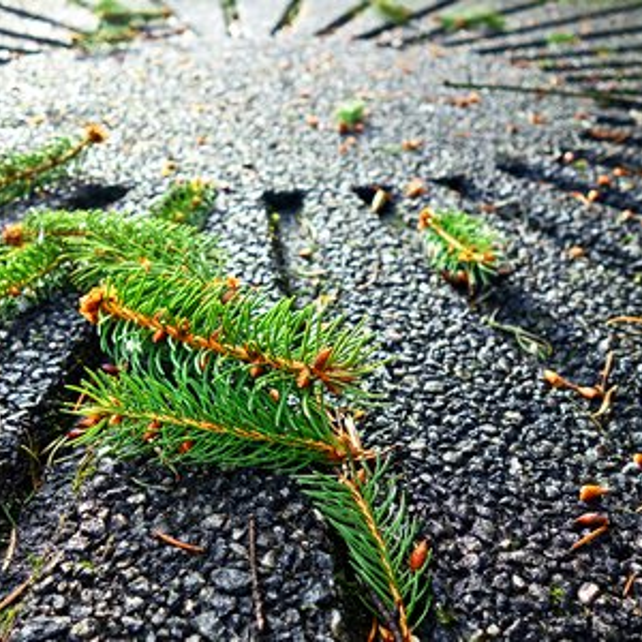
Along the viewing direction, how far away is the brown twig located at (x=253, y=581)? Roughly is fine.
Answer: 0.22 m
